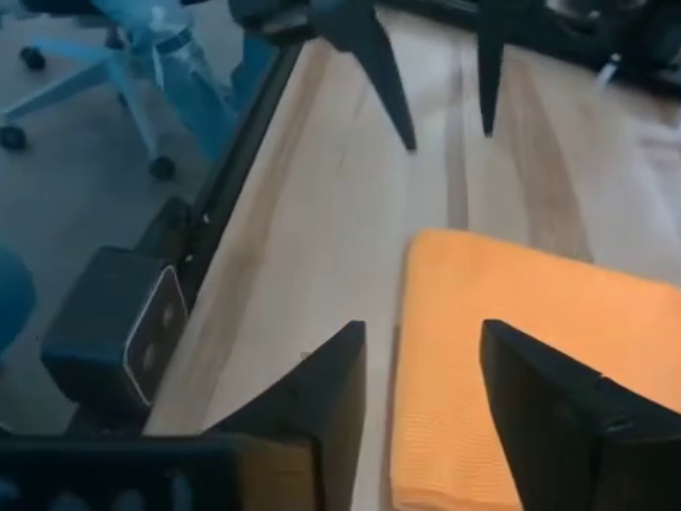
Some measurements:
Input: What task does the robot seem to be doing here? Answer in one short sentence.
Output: It seems to be getting ready to pick up or fold a cloth on the table.
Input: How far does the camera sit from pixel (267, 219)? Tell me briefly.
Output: Pixel (267, 219) lies at roughly 26.5 cm from the camera.
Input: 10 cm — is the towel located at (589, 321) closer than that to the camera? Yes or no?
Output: No.
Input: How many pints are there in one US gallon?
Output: Eight pints
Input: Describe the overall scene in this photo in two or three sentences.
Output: The camera looks down at a light wooden tabletop with an orange cloth lying on it. Dark gripper fingers reach in from the bottom, and another pair of dark pointed tips reaches in from the top. Beyond the table's edge on the left are a dark boxy device and the wheeled base of a chair on a grey floor.
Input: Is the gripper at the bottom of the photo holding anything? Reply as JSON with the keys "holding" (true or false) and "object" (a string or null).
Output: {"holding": false, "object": null}
